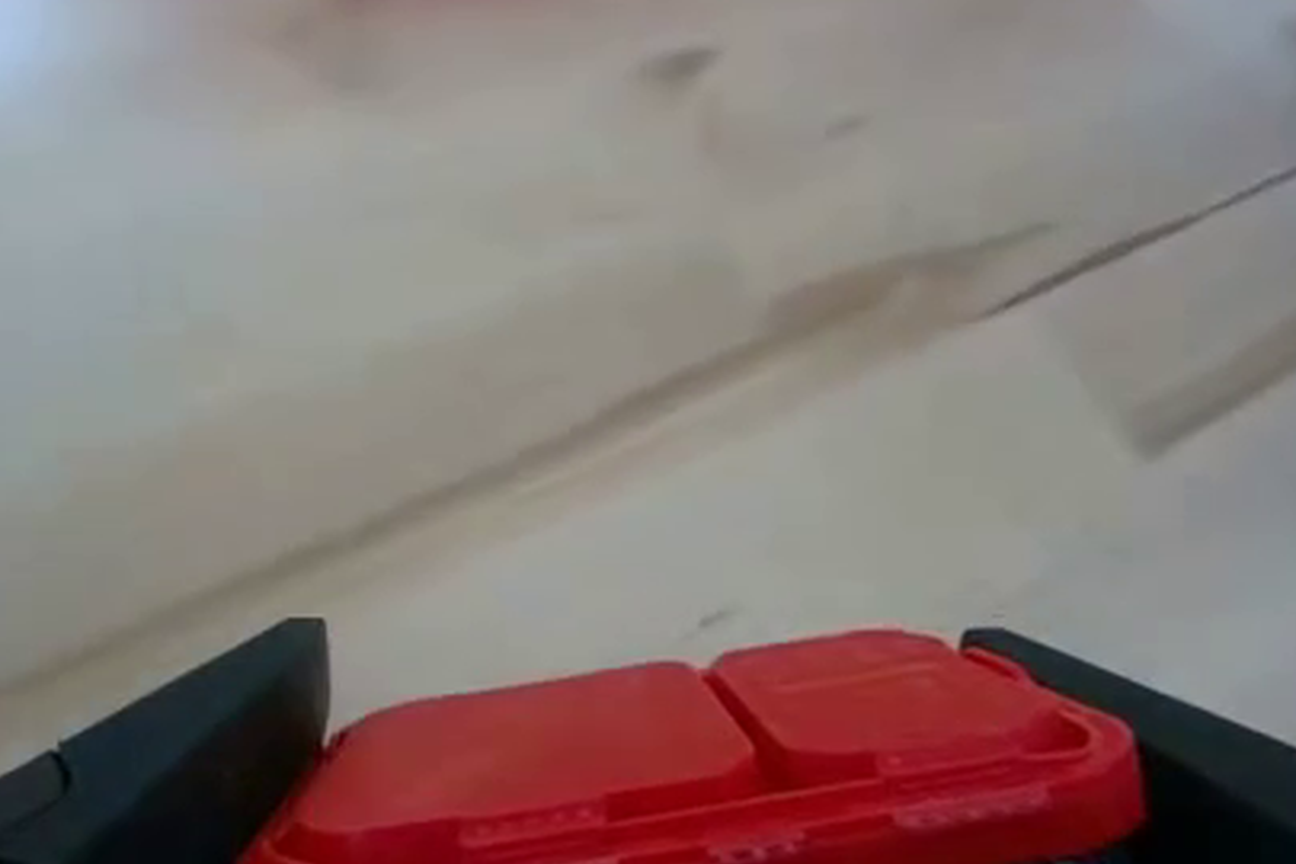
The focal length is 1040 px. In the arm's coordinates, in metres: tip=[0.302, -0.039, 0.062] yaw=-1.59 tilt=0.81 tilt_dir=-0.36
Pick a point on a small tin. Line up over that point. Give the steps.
Small tin: at (702, 830)
Spot straight below the gripper: (649, 667)
Gap right in the image ≈ -0.013 m, ignoring height (the point only appears right of the landing spot because of the viewpoint)
Gap up in the image ≈ -0.019 m
Image right, in the arm's axes = (cos(yaw), sin(yaw)) = (cos(-1.59), sin(-1.59)) = (-0.019, -1.000)
Image up, in the arm's axes = (-sin(yaw), cos(yaw)) = (1.000, -0.019)
Move = gap right × image right + gap up × image up = -0.013 × (-0.019, -1.000) + (-0.019) × (1.000, -0.019) = (-0.019, 0.013) m
Goal = tip + move = (0.302, -0.039) + (-0.019, 0.013) = (0.283, -0.026) m
Distance to move = √((-0.019)² + 0.013²) = 0.023 m
Lined up to begin with (within 0.02 m)? 0.023 ≥ 0.02, so no
